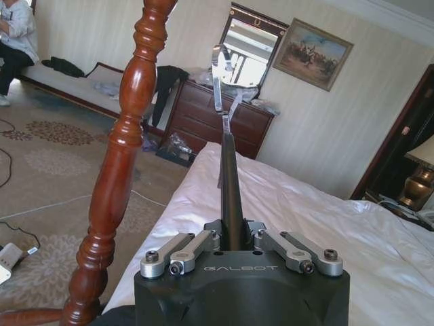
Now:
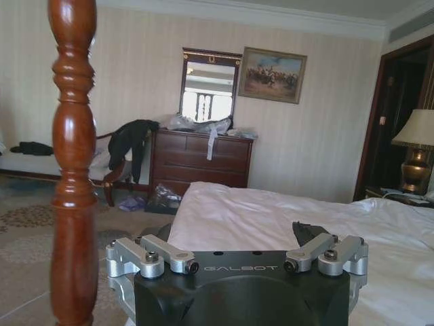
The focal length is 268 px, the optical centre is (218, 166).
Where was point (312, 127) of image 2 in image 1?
[335, 118]
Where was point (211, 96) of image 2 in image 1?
[245, 57]
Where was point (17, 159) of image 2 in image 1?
[47, 73]
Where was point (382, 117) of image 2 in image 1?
[406, 128]
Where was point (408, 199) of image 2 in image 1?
[400, 211]
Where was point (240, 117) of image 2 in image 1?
[268, 90]
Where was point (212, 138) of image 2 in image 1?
[236, 103]
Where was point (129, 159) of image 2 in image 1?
[153, 102]
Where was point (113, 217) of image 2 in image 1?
hidden
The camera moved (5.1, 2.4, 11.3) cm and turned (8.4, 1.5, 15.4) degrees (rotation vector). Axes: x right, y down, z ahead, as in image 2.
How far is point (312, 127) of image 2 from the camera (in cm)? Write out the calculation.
Same point in image 1: (335, 118)
Lens distortion: small
Without the rotation = (335, 118) rotated by (-8.4, -1.5, -15.4) degrees = (313, 130)
Parallax in y = 130 - 127 = 3 px, too small to triangulate
Estimated depth ≈ 361.0 cm
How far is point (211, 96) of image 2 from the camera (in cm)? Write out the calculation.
Same point in image 1: (245, 57)
Lens distortion: small
Without the rotation = (245, 57) rotated by (-8.4, -1.5, -15.4) degrees = (214, 98)
Parallax in x = 214 - 211 = 3 px, too small to triangulate
Estimated depth ≈ 346.8 cm
